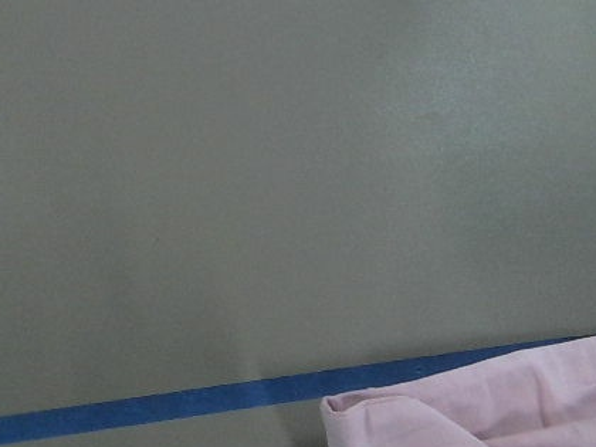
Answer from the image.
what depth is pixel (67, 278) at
26.5 cm
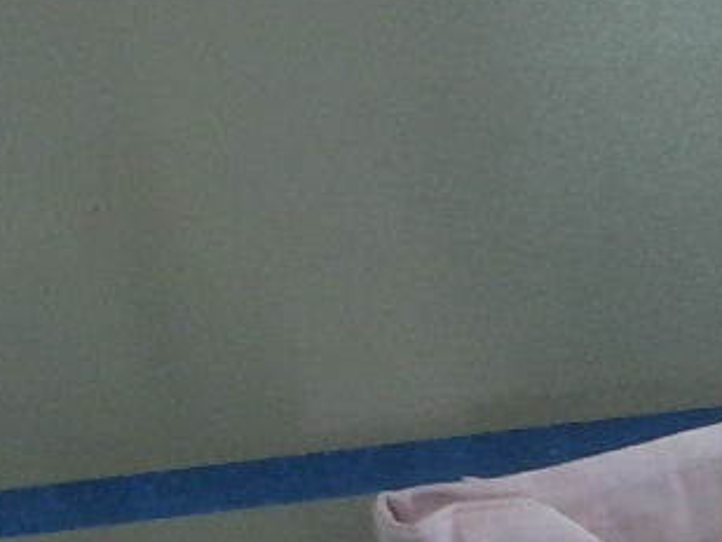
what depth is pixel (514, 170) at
26.2 cm
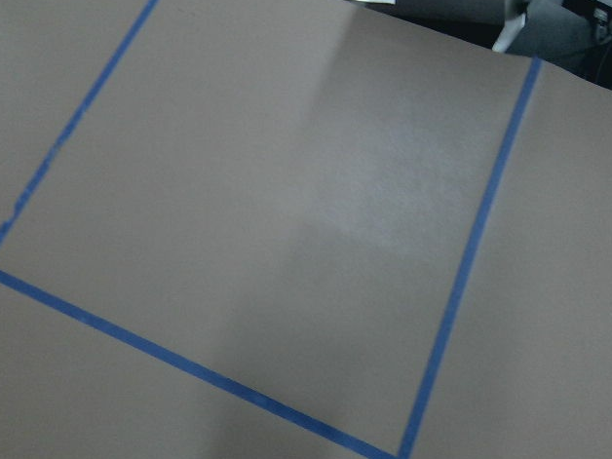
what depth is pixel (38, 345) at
38.9 cm
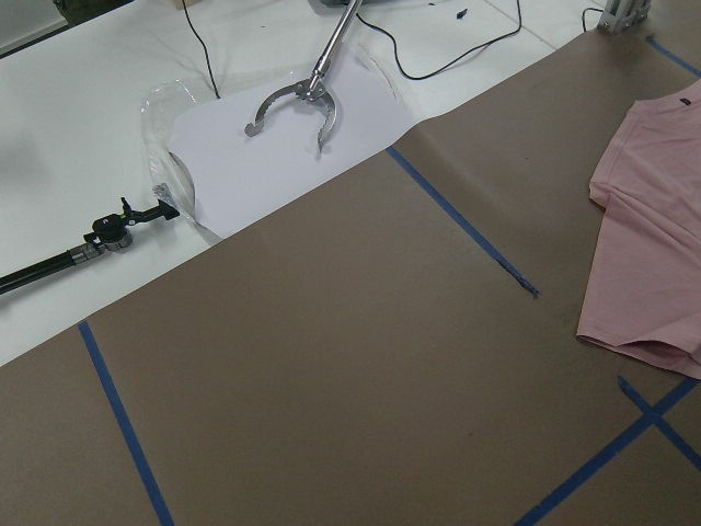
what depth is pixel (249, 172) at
75.4 cm
